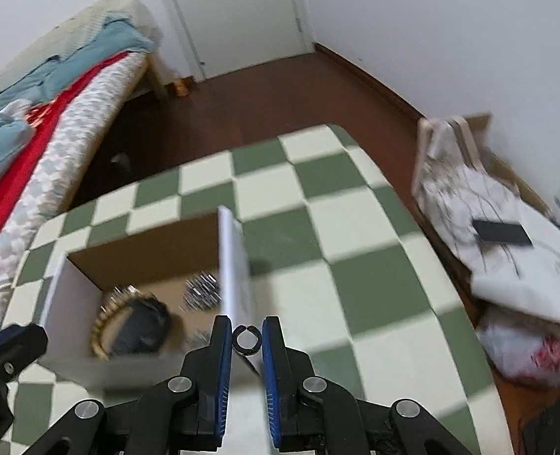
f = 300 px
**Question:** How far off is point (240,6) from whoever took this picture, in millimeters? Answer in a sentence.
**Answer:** Looking through the camera, point (240,6) is about 1720 millimeters away.

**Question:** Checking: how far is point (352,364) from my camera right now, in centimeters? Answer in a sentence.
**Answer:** The camera sees point (352,364) at a depth of 21.0 centimeters.

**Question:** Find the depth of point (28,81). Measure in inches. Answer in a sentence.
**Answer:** In camera coordinates, point (28,81) has a depth of 57.0 inches.

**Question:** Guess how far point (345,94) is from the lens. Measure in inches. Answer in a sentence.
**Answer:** Looking through the camera, point (345,94) is about 58.3 inches away.

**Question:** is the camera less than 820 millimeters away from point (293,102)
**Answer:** No

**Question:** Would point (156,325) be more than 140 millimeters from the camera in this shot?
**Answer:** Yes

